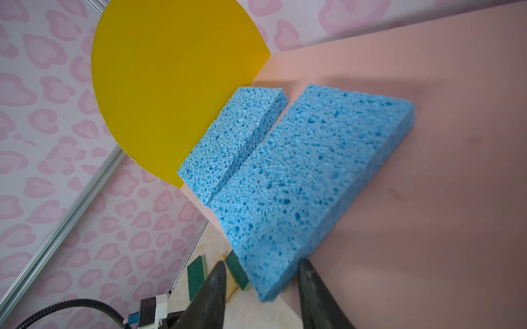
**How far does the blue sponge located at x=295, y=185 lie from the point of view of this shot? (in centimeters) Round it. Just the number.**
11

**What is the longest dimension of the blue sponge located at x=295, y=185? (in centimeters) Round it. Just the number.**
12

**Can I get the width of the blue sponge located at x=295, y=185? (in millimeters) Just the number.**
73

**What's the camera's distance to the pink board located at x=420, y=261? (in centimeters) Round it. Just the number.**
8

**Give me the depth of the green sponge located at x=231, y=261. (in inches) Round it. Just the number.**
23

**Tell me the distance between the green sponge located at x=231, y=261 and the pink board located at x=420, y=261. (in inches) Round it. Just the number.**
24

